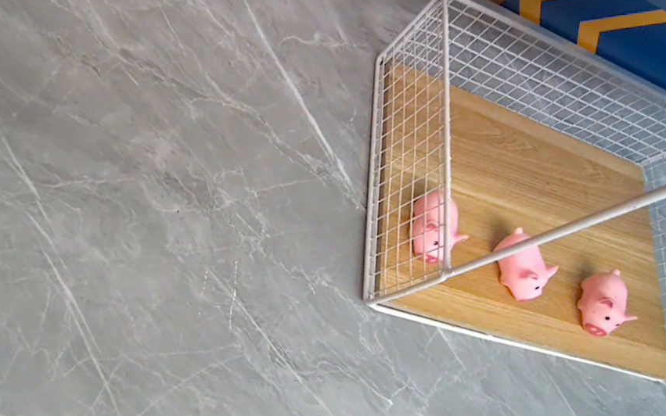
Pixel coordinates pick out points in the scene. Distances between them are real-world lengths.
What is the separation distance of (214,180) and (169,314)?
89 mm

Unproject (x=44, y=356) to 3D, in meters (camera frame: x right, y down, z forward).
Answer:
(-0.155, 0.075, 0.260)

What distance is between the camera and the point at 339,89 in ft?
1.383

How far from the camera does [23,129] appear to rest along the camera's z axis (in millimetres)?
290

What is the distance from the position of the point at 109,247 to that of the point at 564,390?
36.0 cm

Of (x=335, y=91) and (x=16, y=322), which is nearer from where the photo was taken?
(x=16, y=322)

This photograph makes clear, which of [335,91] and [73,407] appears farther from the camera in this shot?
[335,91]

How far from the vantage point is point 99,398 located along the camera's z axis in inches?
10.54

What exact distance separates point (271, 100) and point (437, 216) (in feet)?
0.463

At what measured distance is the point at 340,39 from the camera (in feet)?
1.443

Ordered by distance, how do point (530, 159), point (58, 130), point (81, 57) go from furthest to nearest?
1. point (530, 159)
2. point (81, 57)
3. point (58, 130)

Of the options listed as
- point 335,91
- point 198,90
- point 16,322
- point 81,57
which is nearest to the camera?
point 16,322

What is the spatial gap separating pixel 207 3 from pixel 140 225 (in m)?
0.171

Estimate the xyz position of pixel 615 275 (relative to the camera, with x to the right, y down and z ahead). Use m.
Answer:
(0.217, 0.051, 0.451)

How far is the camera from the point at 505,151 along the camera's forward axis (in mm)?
476

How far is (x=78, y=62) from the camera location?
1.051ft

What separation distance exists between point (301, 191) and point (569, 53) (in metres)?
0.363

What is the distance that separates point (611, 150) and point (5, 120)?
52.9 cm

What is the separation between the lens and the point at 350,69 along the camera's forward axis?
0.435 meters

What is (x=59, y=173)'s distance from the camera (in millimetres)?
293

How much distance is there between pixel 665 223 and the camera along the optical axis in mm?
579

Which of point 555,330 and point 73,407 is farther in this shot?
point 555,330

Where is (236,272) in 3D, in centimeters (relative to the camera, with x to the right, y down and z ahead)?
(-6.4, 3.9, 33.1)
